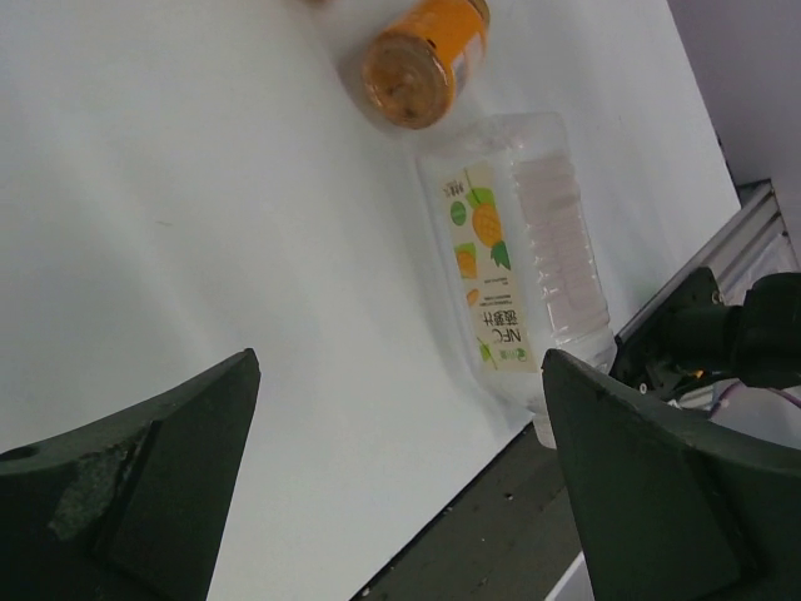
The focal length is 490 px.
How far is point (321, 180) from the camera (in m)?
0.316
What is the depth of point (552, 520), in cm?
39.5
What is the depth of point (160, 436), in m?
0.092
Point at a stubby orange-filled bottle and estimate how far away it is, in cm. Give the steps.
Pixel: (418, 65)
Edges: (389, 27), (466, 80)
Size in pixels = sqrt((466 - 389)**2 + (80 - 27)**2) = 93 px
Real size ~ 5.6 cm
Distance from the camera = focal length * real size / size in pixels = 490 * 5.6 / 93 = 29.5 cm
